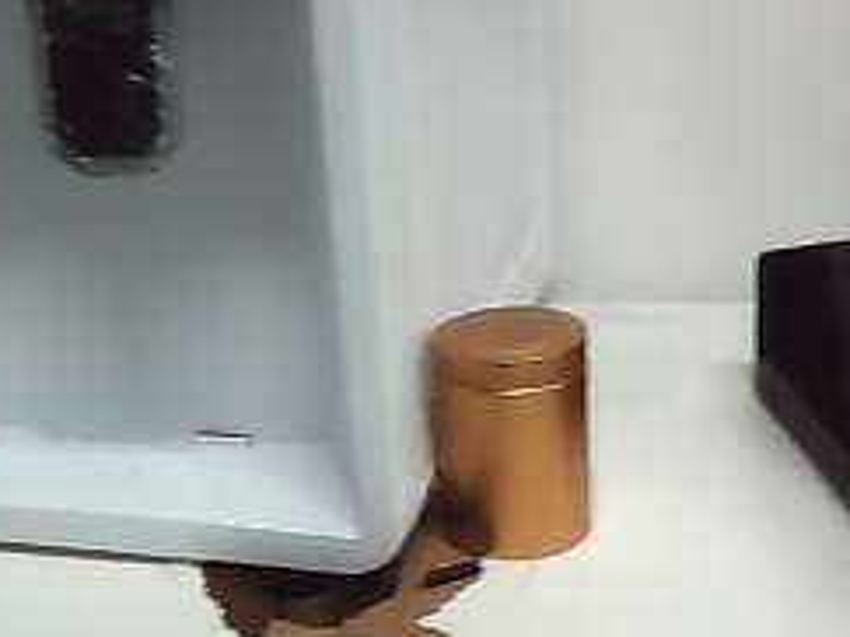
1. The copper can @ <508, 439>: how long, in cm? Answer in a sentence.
The actual length of the copper can @ <508, 439> is close to 7 centimeters.
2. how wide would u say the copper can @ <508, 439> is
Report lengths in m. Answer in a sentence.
To fit around the copper can @ <508, 439>, the fingers should spread 0.04 meters.
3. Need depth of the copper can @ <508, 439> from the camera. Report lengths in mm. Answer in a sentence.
From where the picture was taken, the copper can @ <508, 439> is about 461 millimeters away.
